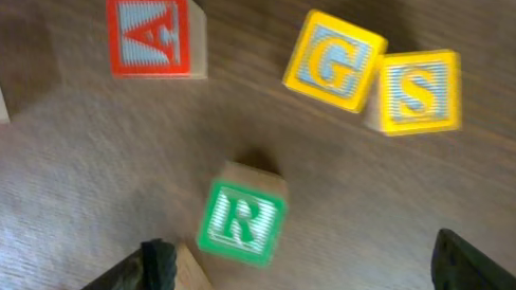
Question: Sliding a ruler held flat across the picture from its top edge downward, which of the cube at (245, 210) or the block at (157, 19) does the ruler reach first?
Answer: The block

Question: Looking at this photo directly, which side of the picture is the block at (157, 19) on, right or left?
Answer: Left

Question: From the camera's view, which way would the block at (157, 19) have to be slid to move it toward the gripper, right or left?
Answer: Right

